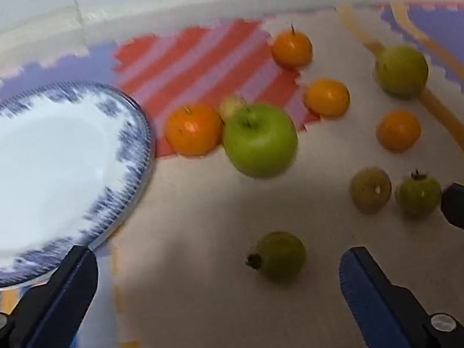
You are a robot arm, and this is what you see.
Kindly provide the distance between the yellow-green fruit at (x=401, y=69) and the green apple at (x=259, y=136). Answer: approximately 159 mm
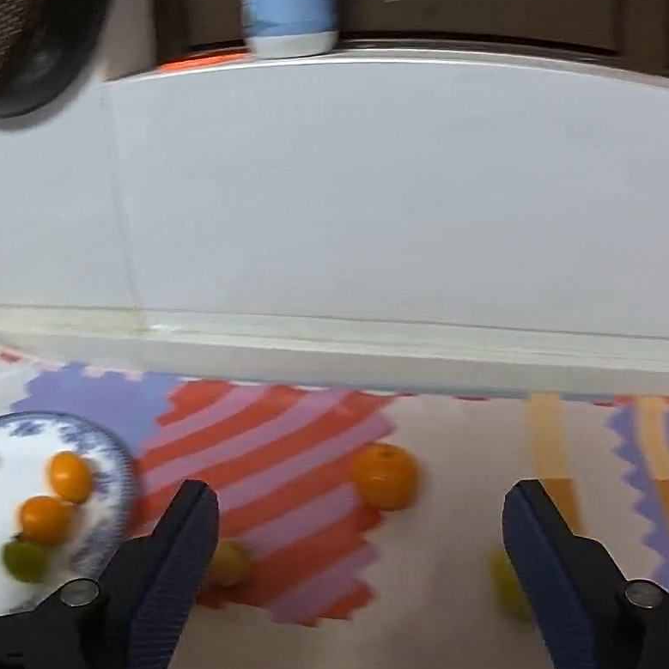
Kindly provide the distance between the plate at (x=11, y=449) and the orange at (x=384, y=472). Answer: approximately 285 mm
